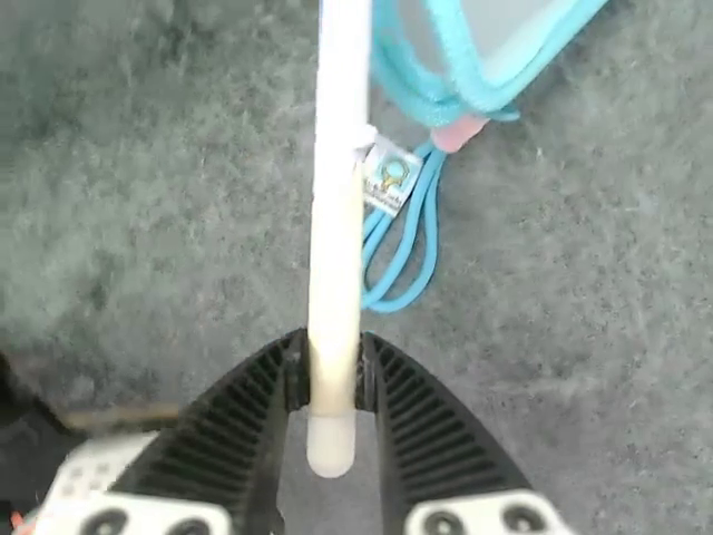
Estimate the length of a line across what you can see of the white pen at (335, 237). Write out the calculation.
True size ≈ 1.3 cm
Opposite edges: (311, 237), (361, 239)
Size in pixels = √((361 - 311)² + (239 - 237)²) = 50 px
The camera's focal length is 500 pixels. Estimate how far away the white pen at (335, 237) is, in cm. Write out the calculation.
Depth = focal length × true size / size in pixels = 500 × 1.3 / 50 = 13.0 cm
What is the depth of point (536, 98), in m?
0.257
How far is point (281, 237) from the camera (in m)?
0.240
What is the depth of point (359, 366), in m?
0.135
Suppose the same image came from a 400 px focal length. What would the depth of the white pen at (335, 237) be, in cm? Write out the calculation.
Depth = focal length × true size / size in pixels = 400 × 1.3 / 50 = 10.4 cm
